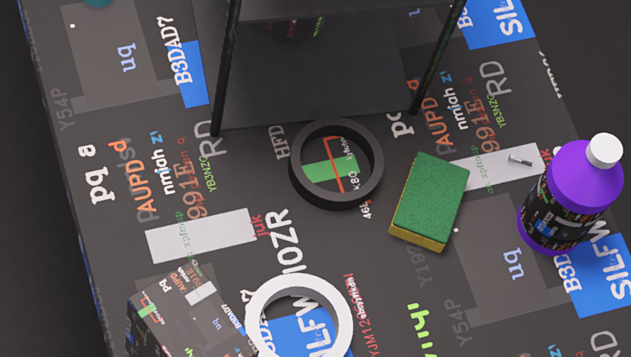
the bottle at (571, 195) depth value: 4.0 feet
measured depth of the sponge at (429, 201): 4.3 feet
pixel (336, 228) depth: 4.3 feet
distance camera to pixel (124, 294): 4.1 feet
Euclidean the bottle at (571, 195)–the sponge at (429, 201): 0.5 feet
